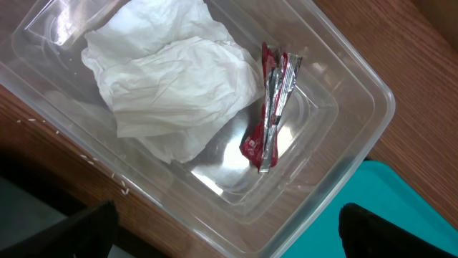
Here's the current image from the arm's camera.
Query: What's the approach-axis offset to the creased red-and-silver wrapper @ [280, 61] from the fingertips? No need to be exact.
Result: 5in.
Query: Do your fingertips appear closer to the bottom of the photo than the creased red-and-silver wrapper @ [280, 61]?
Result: Yes.
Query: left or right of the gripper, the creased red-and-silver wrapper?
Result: Right.
